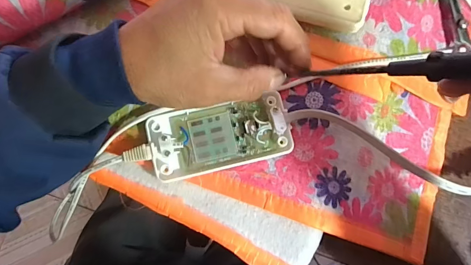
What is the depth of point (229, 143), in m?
0.274
